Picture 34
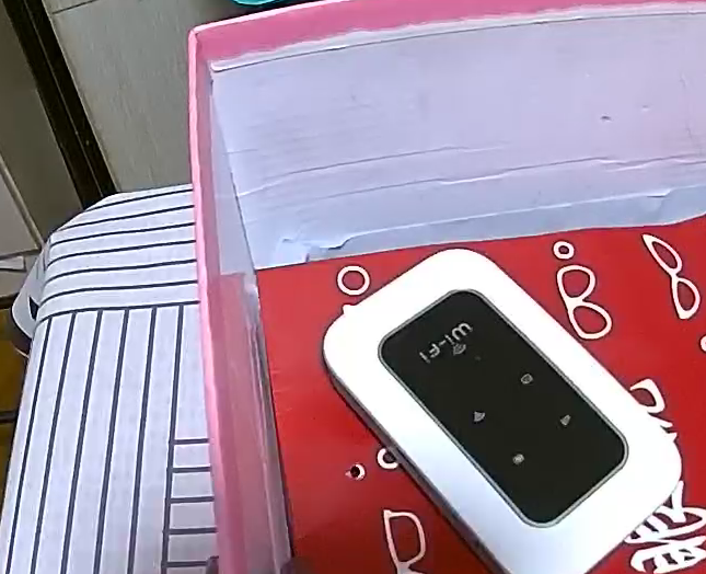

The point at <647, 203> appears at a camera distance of 10.7 inches.
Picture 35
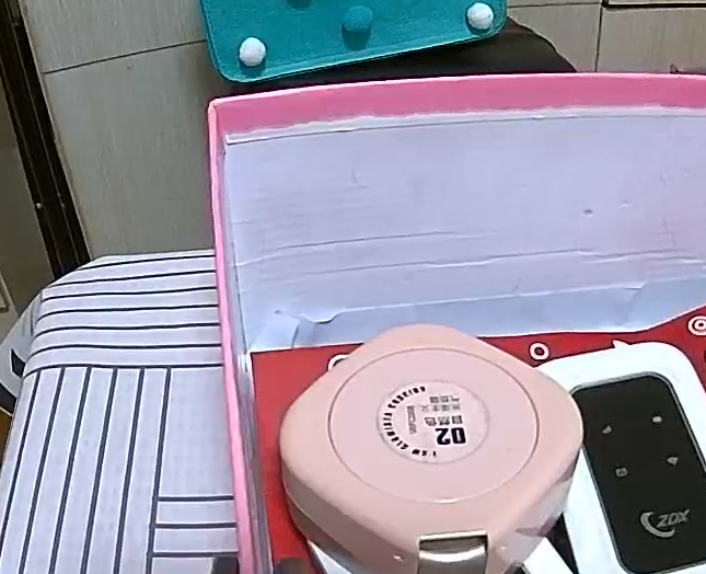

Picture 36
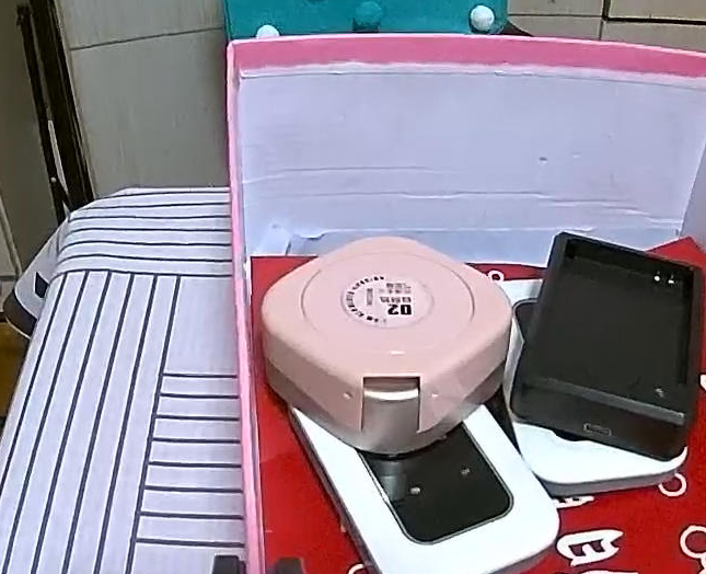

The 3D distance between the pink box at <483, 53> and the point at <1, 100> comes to 39.7 inches.
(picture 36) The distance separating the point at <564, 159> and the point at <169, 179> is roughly 32.4 inches.
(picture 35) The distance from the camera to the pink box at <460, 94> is 9.4 inches.
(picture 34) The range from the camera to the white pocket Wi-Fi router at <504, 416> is 8.2 inches.
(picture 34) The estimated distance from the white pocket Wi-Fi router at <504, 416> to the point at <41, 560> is 5.5 inches.
